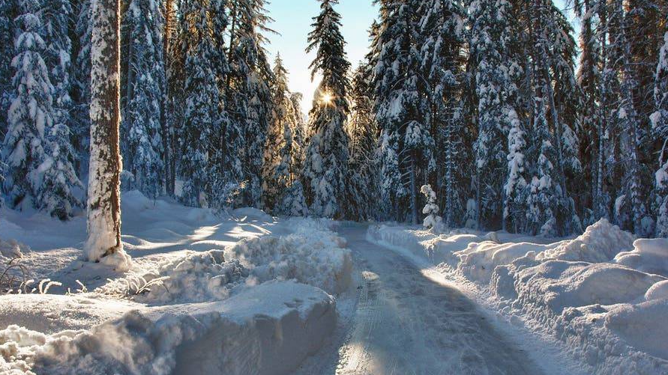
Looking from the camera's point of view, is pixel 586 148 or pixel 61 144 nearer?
pixel 61 144

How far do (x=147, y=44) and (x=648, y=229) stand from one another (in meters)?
22.6

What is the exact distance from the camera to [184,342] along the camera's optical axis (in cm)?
338

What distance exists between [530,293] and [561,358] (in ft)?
5.88

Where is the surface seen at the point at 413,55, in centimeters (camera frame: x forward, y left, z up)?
(2374, -454, 755)

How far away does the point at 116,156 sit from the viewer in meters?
7.74

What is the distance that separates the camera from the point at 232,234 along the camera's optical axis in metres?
13.6

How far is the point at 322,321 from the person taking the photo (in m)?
5.51

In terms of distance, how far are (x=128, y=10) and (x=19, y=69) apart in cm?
818

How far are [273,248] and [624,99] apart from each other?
466 inches

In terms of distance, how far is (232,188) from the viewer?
20252 millimetres

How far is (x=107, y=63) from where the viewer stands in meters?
7.72

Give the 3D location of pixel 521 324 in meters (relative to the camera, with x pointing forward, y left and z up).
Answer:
(6.04, -2.69, -1.97)

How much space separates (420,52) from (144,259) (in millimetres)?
19167

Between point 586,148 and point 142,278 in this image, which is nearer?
point 142,278

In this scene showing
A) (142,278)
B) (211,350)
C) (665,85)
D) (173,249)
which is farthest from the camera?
(665,85)

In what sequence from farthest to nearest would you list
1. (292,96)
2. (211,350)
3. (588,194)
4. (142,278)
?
(292,96) → (588,194) → (142,278) → (211,350)

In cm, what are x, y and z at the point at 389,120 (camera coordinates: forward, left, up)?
(2422, -323, 393)

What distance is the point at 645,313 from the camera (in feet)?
14.4

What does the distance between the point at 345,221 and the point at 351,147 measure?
21.8 feet

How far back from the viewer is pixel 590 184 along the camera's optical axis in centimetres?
2387

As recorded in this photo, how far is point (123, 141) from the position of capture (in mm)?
21331
